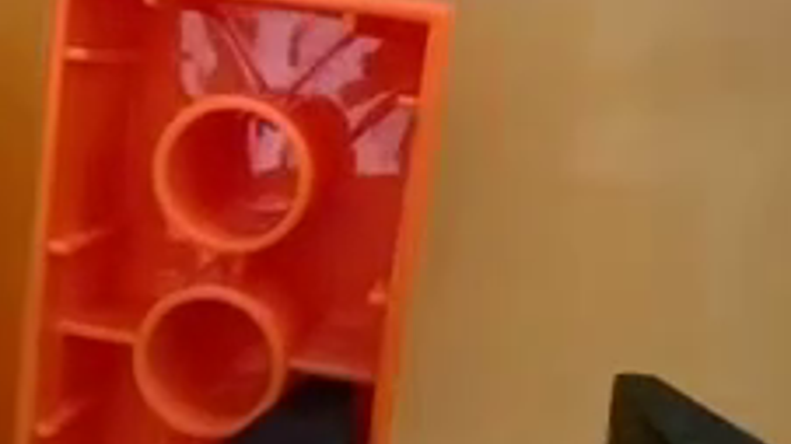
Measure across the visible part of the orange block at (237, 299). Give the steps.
Actual size ≈ 3.3 cm
Opposite edges: (37, 279), (396, 315)
Size in pixels = √((396 − 37)² + (315 − 279)²) = 361 px
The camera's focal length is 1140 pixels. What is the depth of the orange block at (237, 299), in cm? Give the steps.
Depth = focal length × actual size ÷ size in pixels = 1140 × 3.3 ÷ 361 = 10.4 cm
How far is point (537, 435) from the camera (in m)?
0.138
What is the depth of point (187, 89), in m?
0.107
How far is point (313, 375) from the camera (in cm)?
10.2
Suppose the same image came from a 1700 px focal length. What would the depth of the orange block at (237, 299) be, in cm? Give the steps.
Depth = focal length × actual size ÷ size in pixels = 1700 × 3.3 ÷ 361 = 15.5 cm
